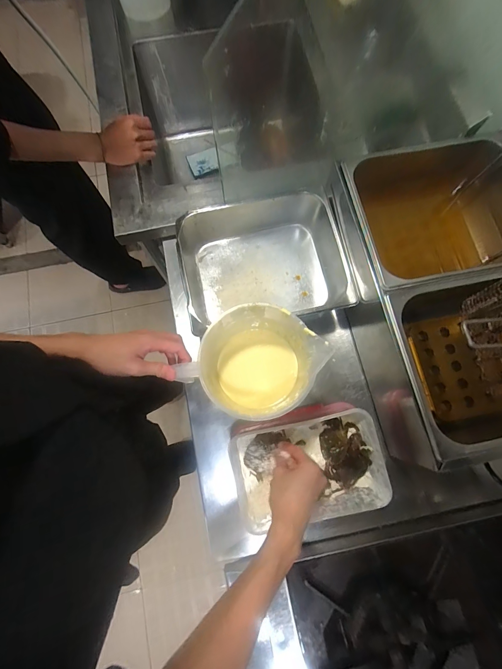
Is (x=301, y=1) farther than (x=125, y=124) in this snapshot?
Yes

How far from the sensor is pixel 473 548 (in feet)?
1.670

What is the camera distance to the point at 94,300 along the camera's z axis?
1490 mm

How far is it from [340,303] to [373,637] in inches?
22.45

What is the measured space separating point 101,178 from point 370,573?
2.030 metres

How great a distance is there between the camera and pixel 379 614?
0.497 metres

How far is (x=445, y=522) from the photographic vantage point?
54.4cm

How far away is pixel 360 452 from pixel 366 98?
722mm

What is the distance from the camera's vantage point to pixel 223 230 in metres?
0.690

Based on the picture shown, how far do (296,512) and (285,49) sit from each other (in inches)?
47.97

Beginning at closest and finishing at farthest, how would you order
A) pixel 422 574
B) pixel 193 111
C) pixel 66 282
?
pixel 422 574 → pixel 193 111 → pixel 66 282

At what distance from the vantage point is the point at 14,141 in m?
0.573

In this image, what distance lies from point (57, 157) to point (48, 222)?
28.1 cm

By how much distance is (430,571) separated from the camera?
19.84 inches

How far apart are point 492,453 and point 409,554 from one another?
8.82 inches

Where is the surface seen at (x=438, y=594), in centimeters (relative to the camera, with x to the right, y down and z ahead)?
(31.8, 44.1, 51.5)

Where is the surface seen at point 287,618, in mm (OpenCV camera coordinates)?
(59, 458, 489)

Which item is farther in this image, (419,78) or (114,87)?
(114,87)

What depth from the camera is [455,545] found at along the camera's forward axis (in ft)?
1.690

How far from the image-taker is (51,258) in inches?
59.79

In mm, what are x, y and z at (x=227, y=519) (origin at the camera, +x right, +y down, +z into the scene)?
(-44, 349, 574)

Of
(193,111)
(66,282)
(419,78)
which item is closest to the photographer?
(419,78)

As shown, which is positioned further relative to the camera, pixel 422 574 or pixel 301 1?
pixel 301 1
